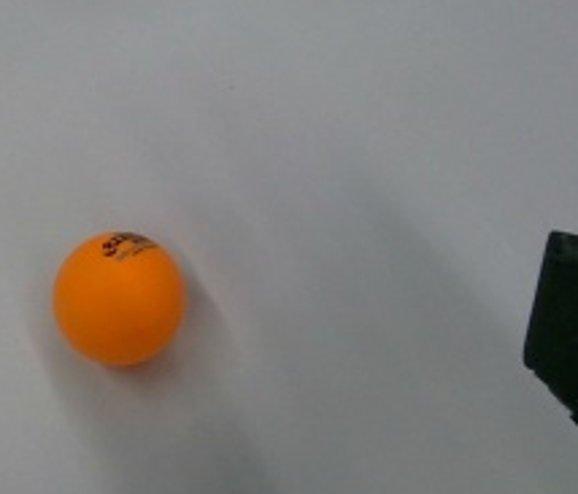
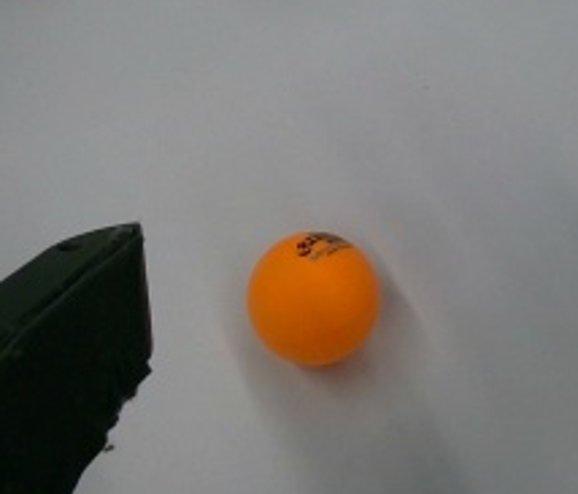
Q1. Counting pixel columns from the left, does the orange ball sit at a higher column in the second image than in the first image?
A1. yes

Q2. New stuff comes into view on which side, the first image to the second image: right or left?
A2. left

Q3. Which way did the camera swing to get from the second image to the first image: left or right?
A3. right

